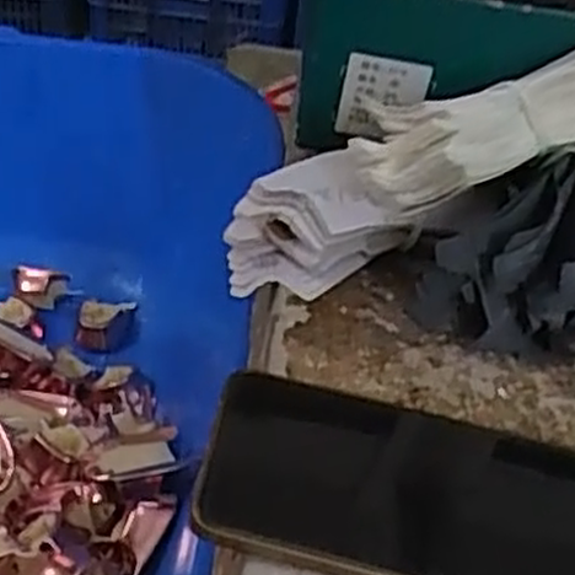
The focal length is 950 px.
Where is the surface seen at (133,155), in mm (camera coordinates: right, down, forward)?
(-134, -114, 819)

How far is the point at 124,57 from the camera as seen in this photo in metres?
0.725

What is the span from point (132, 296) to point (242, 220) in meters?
0.344

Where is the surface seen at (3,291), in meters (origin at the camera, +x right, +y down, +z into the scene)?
(-0.227, 0.003, 0.739)

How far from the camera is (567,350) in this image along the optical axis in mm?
418

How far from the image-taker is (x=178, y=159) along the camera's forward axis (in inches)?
32.44

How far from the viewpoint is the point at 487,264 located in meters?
0.394

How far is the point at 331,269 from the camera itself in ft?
1.428

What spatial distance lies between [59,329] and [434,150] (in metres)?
0.432

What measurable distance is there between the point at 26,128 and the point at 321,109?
37.2 cm

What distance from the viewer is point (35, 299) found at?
0.729 meters

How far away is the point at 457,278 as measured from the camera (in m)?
0.402

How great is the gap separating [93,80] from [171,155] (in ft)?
0.344

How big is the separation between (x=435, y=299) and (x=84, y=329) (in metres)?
0.376

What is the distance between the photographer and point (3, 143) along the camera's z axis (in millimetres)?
806

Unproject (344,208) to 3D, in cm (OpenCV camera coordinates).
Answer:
(2.5, -3.5, 43.4)

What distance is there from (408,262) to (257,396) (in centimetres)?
12.8

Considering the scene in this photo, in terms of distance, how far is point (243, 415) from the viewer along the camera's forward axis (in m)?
0.356
